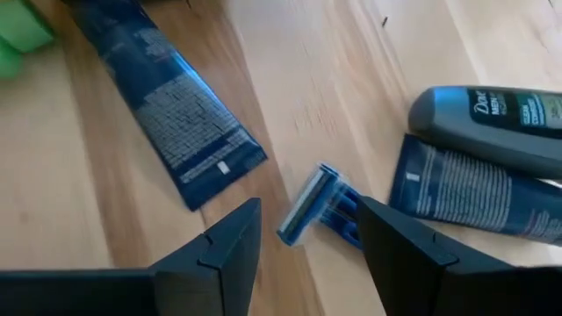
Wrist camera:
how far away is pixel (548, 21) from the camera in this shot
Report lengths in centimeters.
18.8 cm
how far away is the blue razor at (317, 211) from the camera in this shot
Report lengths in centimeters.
13.4 cm
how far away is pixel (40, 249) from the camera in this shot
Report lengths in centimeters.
12.6 cm
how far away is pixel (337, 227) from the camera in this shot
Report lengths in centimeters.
14.0 cm
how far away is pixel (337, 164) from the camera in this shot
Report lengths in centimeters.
15.2 cm
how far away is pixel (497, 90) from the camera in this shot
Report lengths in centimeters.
14.5 cm
